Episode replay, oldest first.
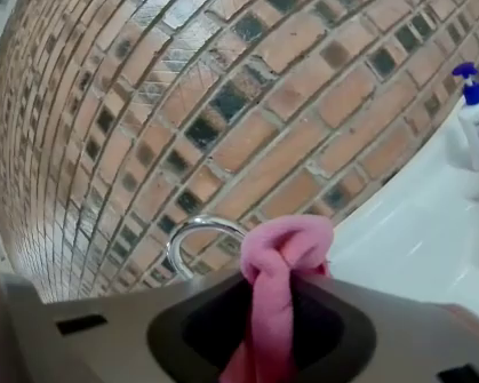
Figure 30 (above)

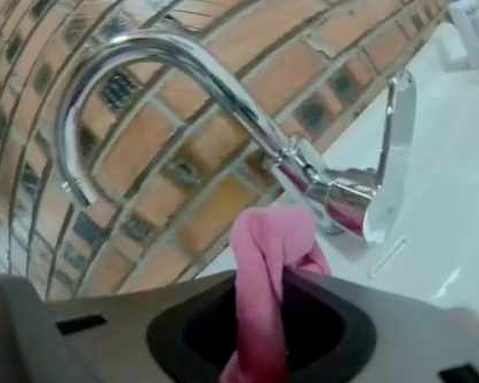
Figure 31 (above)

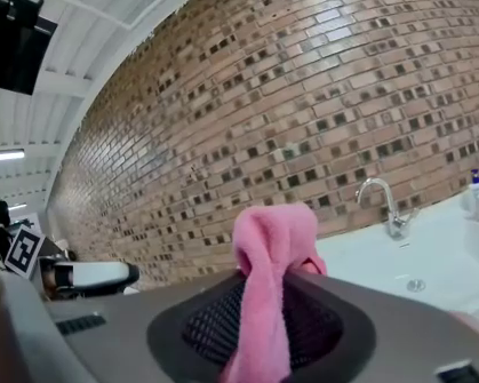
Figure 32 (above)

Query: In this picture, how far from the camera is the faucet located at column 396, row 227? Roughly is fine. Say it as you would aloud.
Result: forty-six centimetres
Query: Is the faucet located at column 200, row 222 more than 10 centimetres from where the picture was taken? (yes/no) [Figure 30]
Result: yes
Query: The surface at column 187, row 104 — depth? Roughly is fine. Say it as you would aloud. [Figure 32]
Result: eighty-seven centimetres
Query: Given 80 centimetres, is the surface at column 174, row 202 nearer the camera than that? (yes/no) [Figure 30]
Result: yes
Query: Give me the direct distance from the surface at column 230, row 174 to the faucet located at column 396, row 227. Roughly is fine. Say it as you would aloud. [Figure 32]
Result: seventy-four centimetres
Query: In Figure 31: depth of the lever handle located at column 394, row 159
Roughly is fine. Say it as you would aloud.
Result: seven centimetres
